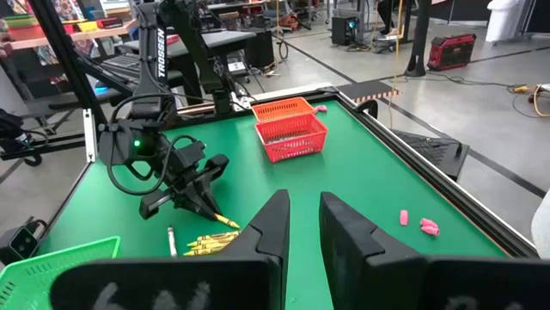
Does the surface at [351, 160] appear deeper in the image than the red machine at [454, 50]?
No
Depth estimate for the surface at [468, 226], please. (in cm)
Approx. 43.6 cm
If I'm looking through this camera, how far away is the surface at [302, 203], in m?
Approx. 0.517 m
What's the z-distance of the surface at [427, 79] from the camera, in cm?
Approx. 316.0 cm
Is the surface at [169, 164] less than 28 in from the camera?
Yes
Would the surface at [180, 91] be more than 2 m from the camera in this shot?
No
